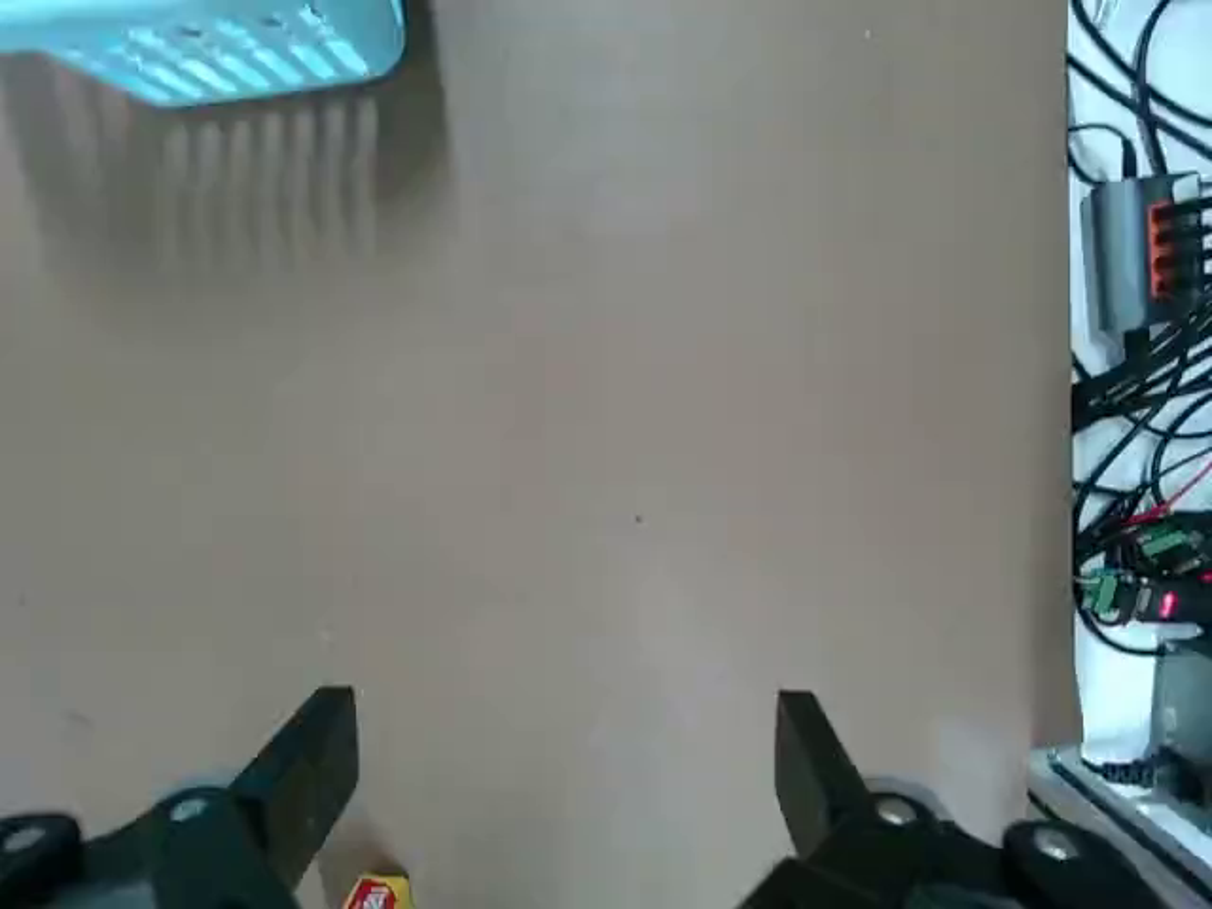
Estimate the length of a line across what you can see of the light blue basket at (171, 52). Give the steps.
Actual size ≈ 17.2 cm
Edges: (50, 53), (400, 53)
Size in the image = 400 − 50 = 350 px
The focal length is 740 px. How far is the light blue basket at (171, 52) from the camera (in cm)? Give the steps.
Distance = focal length × actual size ÷ size in the image = 740 × 17.2 ÷ 350 = 36.4 cm
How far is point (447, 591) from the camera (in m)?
0.488
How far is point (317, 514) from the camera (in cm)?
47.7
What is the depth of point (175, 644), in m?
0.484
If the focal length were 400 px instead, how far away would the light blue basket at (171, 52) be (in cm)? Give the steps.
Distance = focal length × actual size ÷ size in the image = 400 × 17.2 ÷ 350 = 19.7 cm
